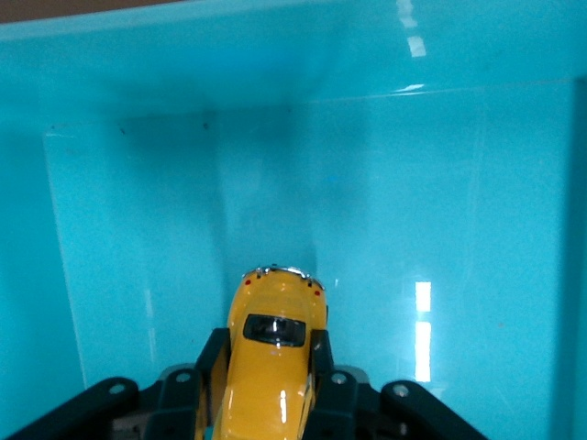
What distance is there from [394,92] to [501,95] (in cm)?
5.2

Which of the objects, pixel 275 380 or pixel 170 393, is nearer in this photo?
pixel 170 393

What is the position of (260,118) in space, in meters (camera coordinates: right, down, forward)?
(-0.019, -0.055, 0.191)

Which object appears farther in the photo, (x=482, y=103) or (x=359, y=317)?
(x=359, y=317)

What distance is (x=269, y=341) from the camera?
0.145m

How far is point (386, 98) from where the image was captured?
0.181 metres

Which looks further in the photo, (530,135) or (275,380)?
(530,135)

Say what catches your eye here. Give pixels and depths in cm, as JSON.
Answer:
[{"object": "turquoise bin", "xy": [367, 164], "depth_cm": 18.8}, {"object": "yellow beetle car", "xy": [273, 353], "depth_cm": 14.3}]

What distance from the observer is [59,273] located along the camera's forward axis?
21.7cm

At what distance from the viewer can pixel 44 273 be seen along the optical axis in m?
0.209

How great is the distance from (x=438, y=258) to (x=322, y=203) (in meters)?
0.070

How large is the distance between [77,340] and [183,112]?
162 mm

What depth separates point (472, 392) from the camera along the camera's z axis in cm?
20.2

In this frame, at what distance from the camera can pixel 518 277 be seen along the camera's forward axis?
7.40 inches

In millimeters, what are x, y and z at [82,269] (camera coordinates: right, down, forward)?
(-133, 30, 219)

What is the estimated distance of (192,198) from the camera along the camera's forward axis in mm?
203

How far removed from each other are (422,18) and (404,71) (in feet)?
0.156

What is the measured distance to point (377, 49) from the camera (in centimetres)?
12.6
